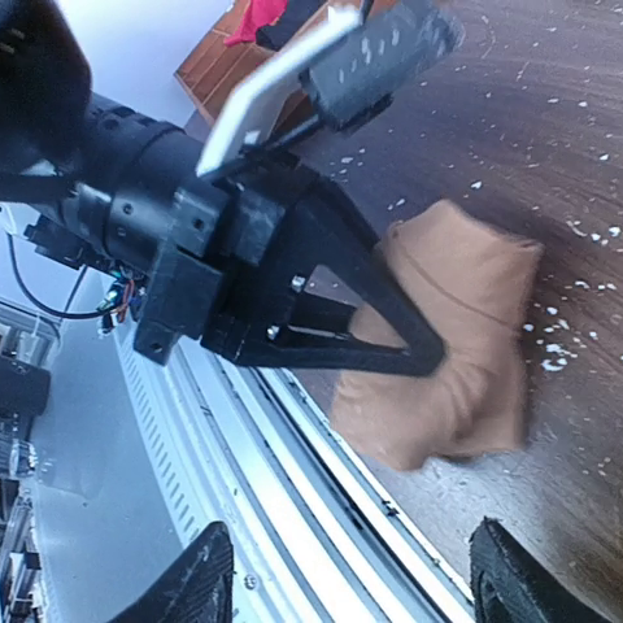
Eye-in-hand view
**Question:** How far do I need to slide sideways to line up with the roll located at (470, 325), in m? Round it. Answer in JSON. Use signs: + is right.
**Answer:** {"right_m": 0.04}

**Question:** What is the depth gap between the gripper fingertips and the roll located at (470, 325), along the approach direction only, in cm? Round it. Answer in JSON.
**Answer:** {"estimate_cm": 7}

